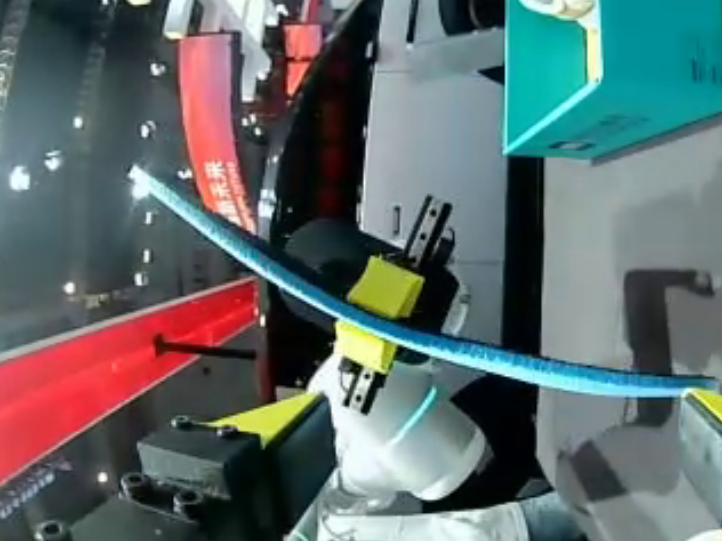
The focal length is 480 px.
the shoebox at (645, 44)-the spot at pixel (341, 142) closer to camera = shoebox at (645, 44)
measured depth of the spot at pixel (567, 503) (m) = 0.75
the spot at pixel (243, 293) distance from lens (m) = 7.27
